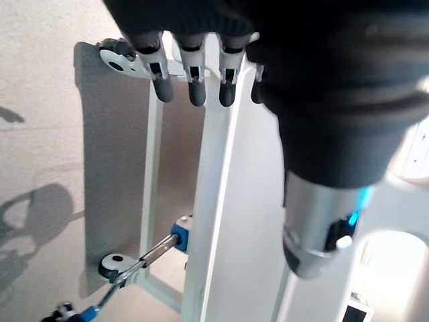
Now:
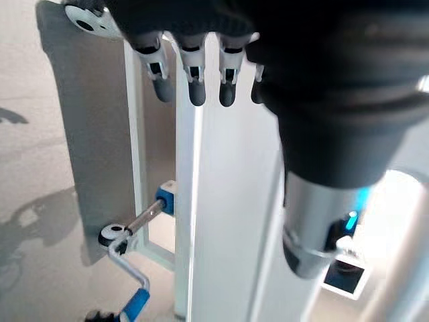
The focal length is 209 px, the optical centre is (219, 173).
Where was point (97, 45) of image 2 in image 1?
[124, 84]
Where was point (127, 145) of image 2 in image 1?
[139, 174]
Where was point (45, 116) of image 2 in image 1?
[68, 145]
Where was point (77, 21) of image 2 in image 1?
[109, 62]
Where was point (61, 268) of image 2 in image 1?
[57, 298]
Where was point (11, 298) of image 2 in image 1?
out of view
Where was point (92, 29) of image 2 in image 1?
[122, 70]
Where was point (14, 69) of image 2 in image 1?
[47, 101]
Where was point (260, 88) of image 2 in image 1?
on the gripper
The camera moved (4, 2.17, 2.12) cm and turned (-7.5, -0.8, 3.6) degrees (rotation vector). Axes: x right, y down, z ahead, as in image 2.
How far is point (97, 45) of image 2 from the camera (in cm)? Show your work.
In image 1: (124, 84)
Lens distortion: small
Corrected for the turn = (124, 84) rotated by (7.5, 0.8, -3.6) degrees = (115, 57)
Disparity in x = 115 - 97 = 18 px
Pixels from centre = 115 - 219 = -104 px
Depth = (focal length · move right - pixels from centre · move ahead) / disparity = (209 · 4 - (-104) · 2.12) / 18 = (836 - (-220.48)) / 18 = 1056.48 / 18 = 58.7 cm
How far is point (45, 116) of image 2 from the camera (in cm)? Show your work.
In image 1: (68, 145)
Lens distortion: small
Corrected for the turn = (68, 145) rotated by (7.5, 0.8, -3.6) degrees = (67, 127)
Disparity in x = 67 - 45 = 22 px
Pixels from centre = 67 - 219 = -152 px
Depth = (focal length · move right - pixels from centre · move ahead) / disparity = (209 · 4 - (-152) · 2.12) / 22 = (836 - (-322.24)) / 22 = 1158.24 / 22 = 52.6 cm
